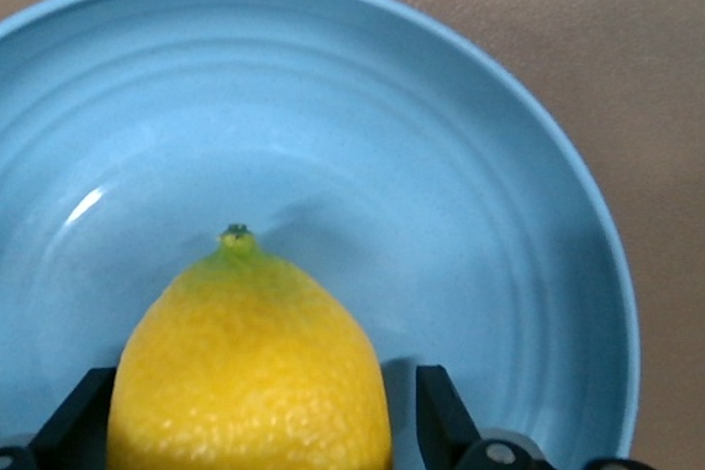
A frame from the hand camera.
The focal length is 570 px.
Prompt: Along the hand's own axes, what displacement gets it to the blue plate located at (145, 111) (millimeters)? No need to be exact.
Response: 29mm left, 77mm up, 16mm back

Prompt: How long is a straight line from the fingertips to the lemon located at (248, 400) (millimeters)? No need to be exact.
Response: 70mm

